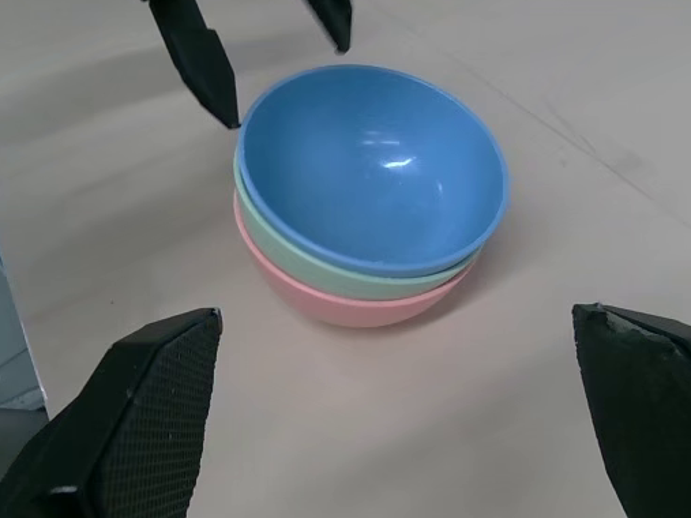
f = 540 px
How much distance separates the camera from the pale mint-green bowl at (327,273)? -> That's 24.0 centimetres.
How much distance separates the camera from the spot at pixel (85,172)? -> That's 38.4 centimetres.
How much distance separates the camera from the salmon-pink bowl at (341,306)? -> That's 25.5 centimetres.
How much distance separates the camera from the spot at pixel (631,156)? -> That's 40.4 centimetres.
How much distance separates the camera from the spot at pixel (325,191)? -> That's 31.7 centimetres.
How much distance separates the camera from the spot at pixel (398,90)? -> That's 31.7 centimetres.
